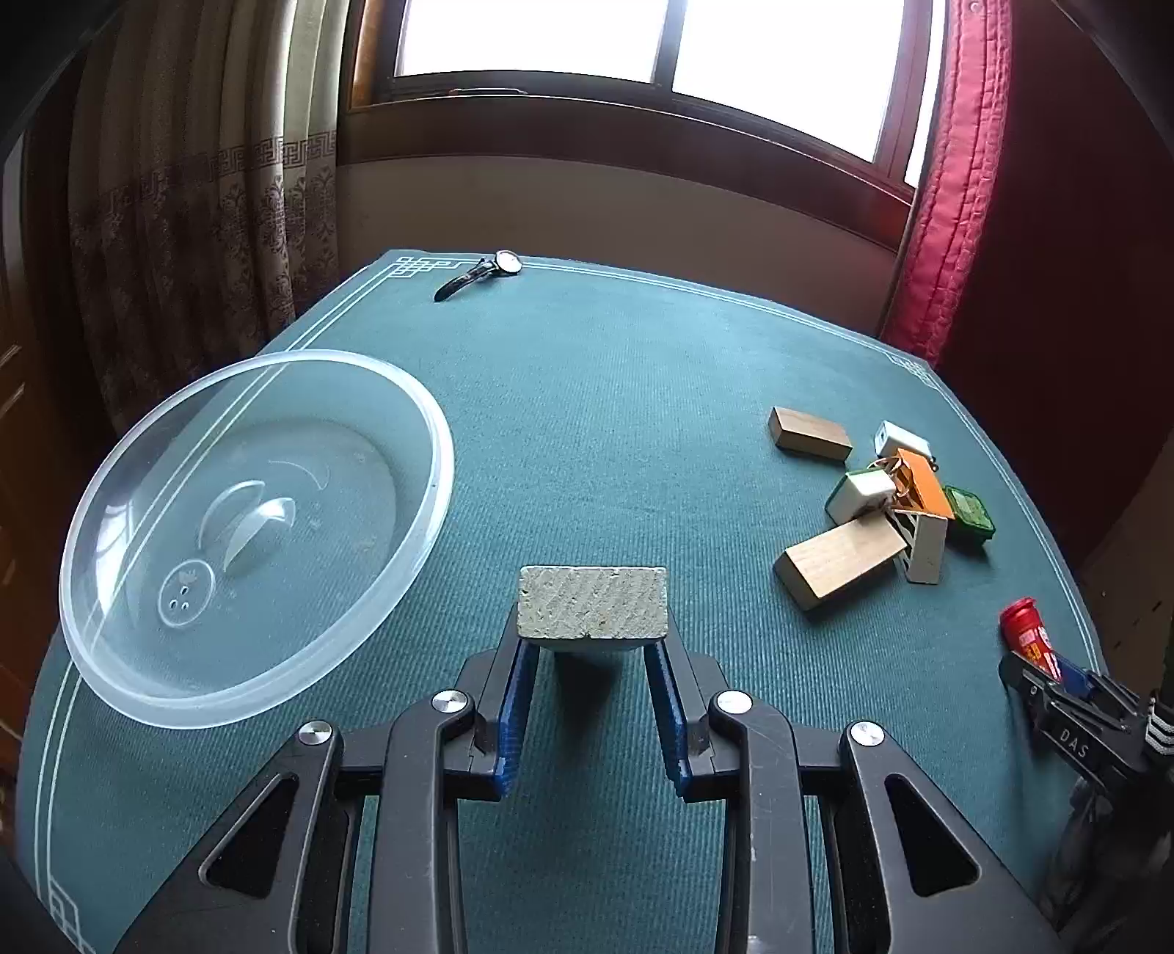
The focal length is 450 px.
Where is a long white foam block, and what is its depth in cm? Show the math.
Position in the image: (569, 607)
Edge pixels: (518, 607), (667, 607)
Apparent size = 667 - 518 = 149 px
Real size ~ 2.6 cm
Distance from the camera = focal length * real size / apparent size = 450 * 2.6 / 149 = 7.9 cm
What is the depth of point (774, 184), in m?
0.581
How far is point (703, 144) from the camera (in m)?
0.547
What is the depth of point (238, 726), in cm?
11.5
